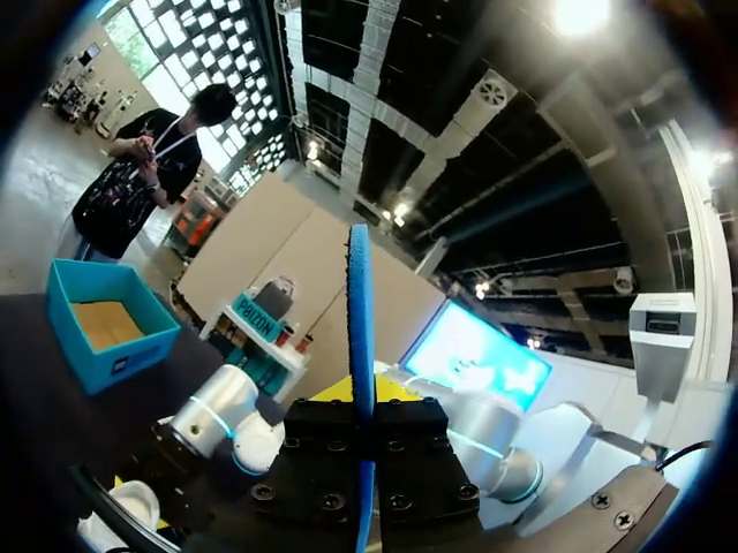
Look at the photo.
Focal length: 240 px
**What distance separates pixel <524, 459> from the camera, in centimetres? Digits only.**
29.7

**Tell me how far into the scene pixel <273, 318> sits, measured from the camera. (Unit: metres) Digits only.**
1.660

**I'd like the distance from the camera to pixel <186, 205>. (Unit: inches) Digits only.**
125.2

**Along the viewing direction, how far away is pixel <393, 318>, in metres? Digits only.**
2.125

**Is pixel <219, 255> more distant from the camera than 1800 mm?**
Yes.

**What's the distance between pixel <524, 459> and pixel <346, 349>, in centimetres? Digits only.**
188.3

